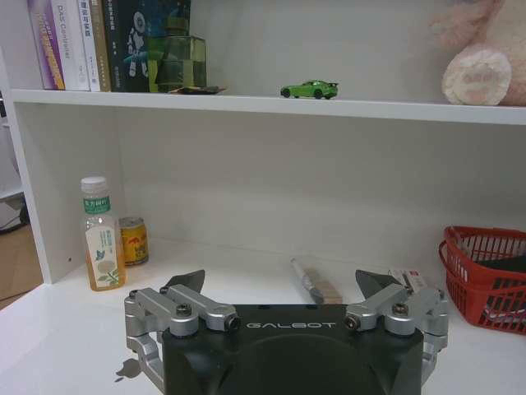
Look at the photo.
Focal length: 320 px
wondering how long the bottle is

I'd guess 20.8 centimeters.

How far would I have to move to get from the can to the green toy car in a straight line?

44.8 centimeters

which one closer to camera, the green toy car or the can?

The green toy car is closer to the camera.

